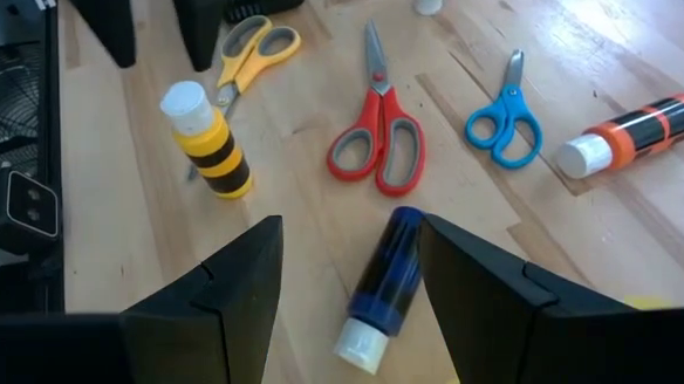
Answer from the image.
Operator: Specify the displacement of the fingertips to the white cap at pixel x=362, y=342, resolved along the gripper's left-right, up-down and forward-back axes. Measure in centimeters.
Robot: Right by 1.1cm, down by 10.7cm, forward by 6.8cm.
Operator: Specify the displacement of the fingertips to the blue bottle at pixel x=390, y=279, resolved along the gripper's left-right, up-down and forward-back axes. Measure in centimeters.
Robot: Right by 2.9cm, down by 8.3cm, forward by 9.2cm.
Operator: L/R offset to the orange bottle at pixel x=641, y=132 from the tips? Measure in centimeters.
Robot: Right by 20.7cm.
